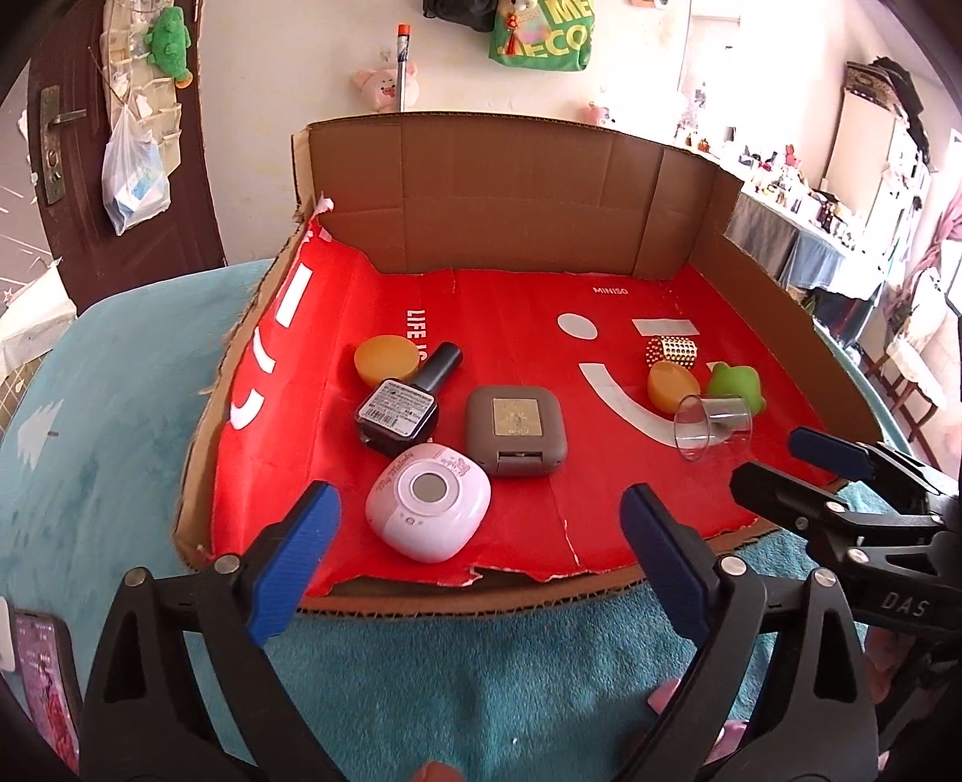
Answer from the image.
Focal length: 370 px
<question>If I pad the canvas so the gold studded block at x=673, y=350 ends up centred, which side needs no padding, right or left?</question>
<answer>left</answer>
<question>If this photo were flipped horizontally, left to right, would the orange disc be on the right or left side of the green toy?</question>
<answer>right</answer>
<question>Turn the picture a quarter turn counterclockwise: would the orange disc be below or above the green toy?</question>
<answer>below</answer>
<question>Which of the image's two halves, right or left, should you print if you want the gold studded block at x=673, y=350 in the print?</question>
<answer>right</answer>
